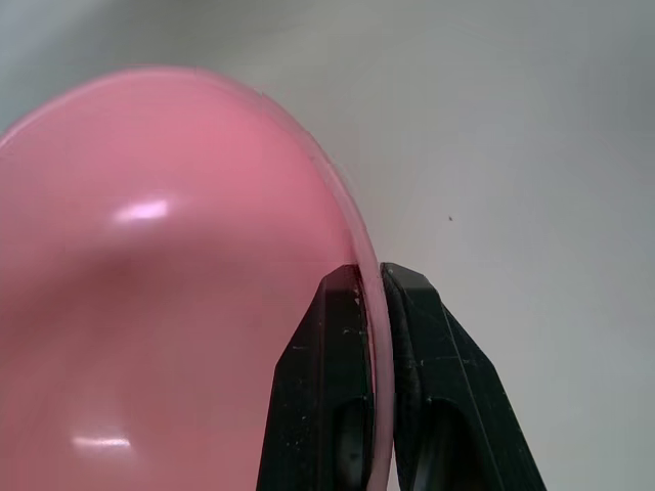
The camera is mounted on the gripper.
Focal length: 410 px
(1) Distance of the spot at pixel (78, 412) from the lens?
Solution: Approx. 5.1 in
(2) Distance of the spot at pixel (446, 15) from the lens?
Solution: Approx. 6.0 in
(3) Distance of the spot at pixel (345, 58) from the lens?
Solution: Approx. 6.2 in
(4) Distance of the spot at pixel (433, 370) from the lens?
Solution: Approx. 2.5 in
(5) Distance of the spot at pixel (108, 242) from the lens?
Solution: Approx. 5.5 in
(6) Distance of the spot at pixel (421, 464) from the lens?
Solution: Approx. 2.5 in
